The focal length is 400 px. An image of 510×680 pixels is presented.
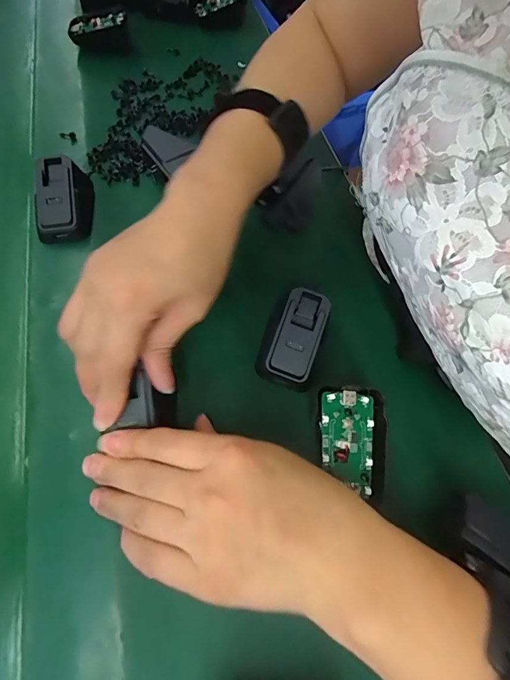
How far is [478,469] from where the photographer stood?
0.933 feet

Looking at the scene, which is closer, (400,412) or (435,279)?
(435,279)

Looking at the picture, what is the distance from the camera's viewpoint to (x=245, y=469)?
0.199m

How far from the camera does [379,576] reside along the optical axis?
0.662ft

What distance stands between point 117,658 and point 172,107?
1.444 feet

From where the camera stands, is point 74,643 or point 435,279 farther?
point 74,643

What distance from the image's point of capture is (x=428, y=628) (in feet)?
0.628

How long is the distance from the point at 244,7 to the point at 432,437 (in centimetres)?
52.9

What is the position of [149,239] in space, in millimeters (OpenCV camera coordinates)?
(-57, -55, 205)

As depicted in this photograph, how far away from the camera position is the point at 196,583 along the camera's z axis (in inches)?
7.64

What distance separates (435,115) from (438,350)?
117 millimetres

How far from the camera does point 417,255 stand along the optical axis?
0.642 feet

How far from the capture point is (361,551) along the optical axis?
20.6cm

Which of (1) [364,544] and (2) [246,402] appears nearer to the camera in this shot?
(1) [364,544]

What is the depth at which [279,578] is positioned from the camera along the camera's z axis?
0.197 m

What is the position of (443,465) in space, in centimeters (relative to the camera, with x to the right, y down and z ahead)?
(12.2, 7.9, 29.0)

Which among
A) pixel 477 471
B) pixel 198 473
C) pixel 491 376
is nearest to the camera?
pixel 491 376

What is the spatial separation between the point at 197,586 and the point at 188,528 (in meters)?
0.023

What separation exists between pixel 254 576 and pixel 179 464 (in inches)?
2.26

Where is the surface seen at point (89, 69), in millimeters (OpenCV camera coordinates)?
(-193, -313, 404)

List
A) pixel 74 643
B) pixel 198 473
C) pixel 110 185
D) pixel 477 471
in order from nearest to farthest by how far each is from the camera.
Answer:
pixel 198 473, pixel 74 643, pixel 477 471, pixel 110 185

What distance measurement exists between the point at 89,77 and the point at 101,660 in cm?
50.4

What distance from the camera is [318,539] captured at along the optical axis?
202mm
